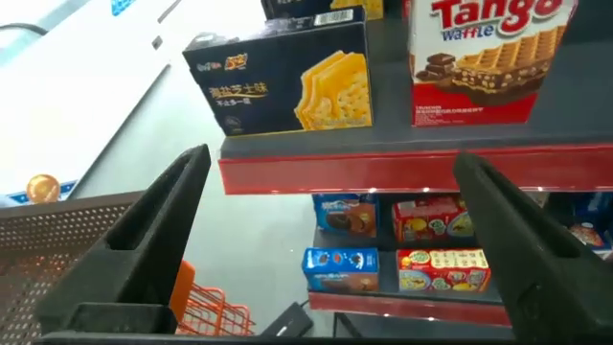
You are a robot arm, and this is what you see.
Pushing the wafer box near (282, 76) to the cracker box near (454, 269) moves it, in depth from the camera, farther
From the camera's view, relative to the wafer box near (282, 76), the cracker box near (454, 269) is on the right.
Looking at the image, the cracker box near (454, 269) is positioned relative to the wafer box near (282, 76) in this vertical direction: down.
